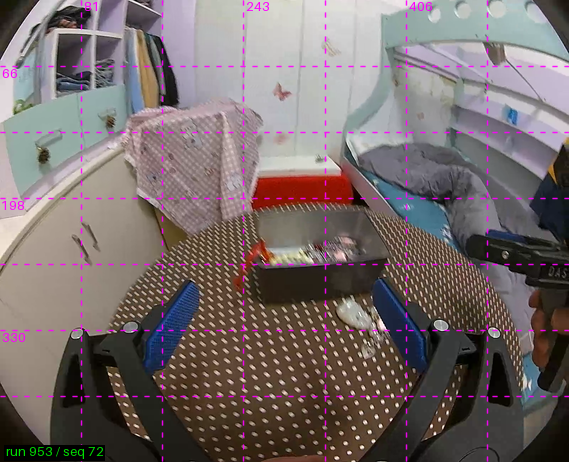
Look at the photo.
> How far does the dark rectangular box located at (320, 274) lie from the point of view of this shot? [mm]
215
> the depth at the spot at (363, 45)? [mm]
1172
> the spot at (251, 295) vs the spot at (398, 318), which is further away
spot at (251, 295)
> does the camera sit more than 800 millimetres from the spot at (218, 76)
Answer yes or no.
Yes
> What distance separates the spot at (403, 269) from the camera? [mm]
283
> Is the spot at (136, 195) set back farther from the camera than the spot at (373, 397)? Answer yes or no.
Yes
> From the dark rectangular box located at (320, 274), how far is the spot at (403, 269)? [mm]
153
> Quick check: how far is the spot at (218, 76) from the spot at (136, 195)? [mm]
993
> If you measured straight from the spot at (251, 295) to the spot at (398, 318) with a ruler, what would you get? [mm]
198
